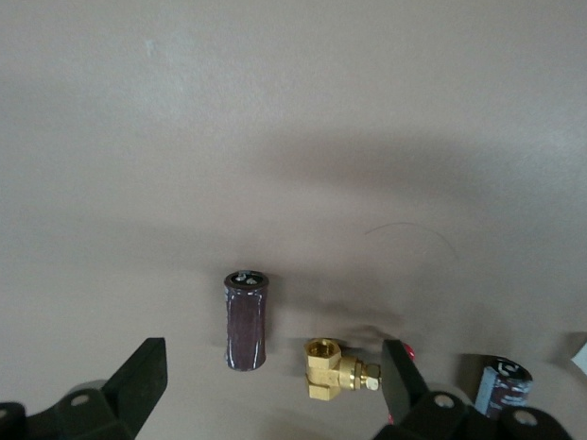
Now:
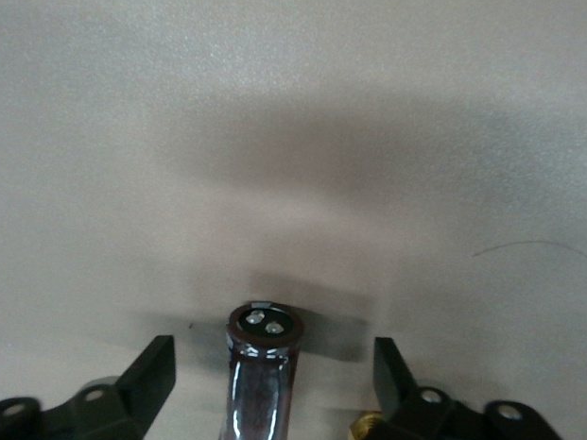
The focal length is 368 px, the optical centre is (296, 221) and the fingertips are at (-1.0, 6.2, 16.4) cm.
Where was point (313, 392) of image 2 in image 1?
[281, 327]
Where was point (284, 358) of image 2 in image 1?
[259, 296]
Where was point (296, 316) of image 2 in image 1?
[264, 276]
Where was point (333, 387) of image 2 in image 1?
[292, 323]
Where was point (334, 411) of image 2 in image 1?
[295, 339]
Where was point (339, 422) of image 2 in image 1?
[299, 347]
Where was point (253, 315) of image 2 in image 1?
[240, 277]
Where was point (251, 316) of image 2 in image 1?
[238, 277]
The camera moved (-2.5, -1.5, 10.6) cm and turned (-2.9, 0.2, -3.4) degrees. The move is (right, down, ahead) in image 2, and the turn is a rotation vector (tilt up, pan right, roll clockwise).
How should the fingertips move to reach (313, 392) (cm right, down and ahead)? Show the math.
Match in image 1: (281, 327)
Lens distortion: small
Without the rotation = (281, 327) rotated by (2.9, -0.2, 3.4) degrees = (274, 306)
Shift in y = 306 - 392 = -86 px
Pixels from centre = 306 - 221 = 85 px
Depth = (focal length * move down - pixels from centre * move ahead) / shift = (368 * (-1.5) - 85 * 10.6) / (-86) = (-552 - 901) / (-86) = -1453 / (-86) = 16.9 cm
Right of the camera = (x - centre x) * depth / focal length = (313 - 296) * 16.9 / 368 = 0.8 cm
Down from the camera = (y - centre y) * depth / focal length = (392 - 221) * 16.9 / 368 = 7.9 cm
Offset = (right, down, depth) - fingertips = (0.8, 7.9, 16.9) - (-1.0, 6.2, 16.4) = (1.8, 1.7, 0.5) cm
Would the fingertips close on that exact spot? maybe
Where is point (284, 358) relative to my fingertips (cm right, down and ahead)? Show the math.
Match in image 1: (259, 296)
Lens distortion: small
Without the rotation = (259, 296) rotated by (2.9, -0.2, 3.4) degrees = (254, 274)
Shift in y = 274 - 358 = -84 px
Pixels from centre = 274 - 221 = 53 px
Depth = (focal length * move down - pixels from centre * move ahead) / shift = (368 * (-1.5) - 53 * 10.6) / (-84) = (-552 - 561.8) / (-84) = -1113.8 / (-84) = 13.3 cm
Right of the camera = (x - centre x) * depth / focal length = (284 - 296) * 13.3 / 368 = -0.4 cm
Down from the camera = (y - centre y) * depth / focal length = (358 - 221) * 13.3 / 368 = 5.0 cm
Offset = (right, down, depth) - fingertips = (-0.4, 5.0, 13.3) - (-1.0, 6.2, 16.4) = (0.6, -1.2, -3.1) cm
Would the fingertips close on that exact spot? maybe
